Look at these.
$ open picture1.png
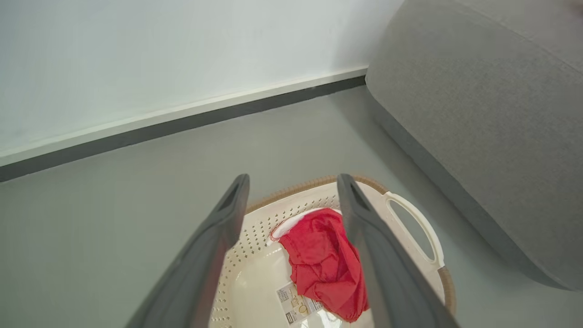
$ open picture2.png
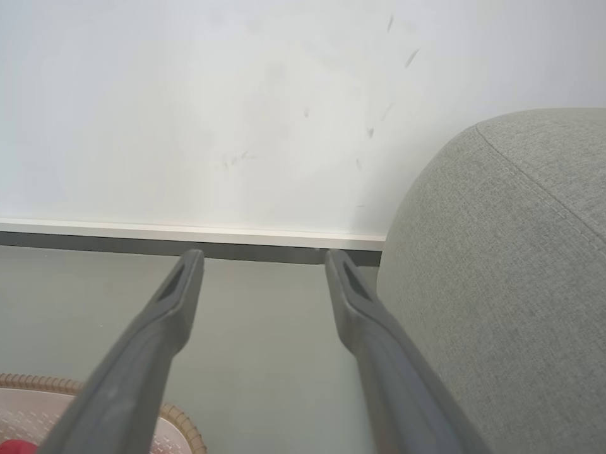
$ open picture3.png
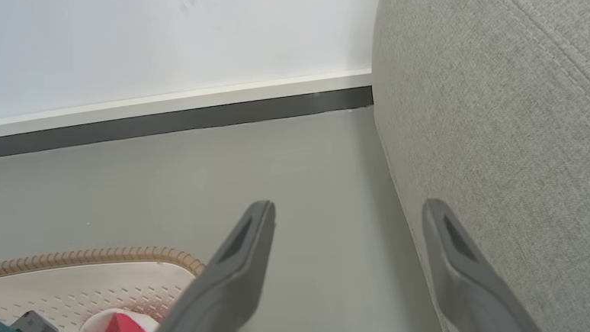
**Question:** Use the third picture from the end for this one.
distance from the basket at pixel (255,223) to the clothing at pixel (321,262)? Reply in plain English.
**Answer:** 11.8 centimetres

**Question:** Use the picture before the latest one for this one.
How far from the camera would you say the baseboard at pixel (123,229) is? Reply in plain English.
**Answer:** 51.7 centimetres.

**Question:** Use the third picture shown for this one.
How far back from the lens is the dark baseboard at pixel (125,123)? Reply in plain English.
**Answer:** It's about 62.2 centimetres away.

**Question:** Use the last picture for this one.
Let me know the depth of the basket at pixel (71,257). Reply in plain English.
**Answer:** That's 32.0 centimetres.

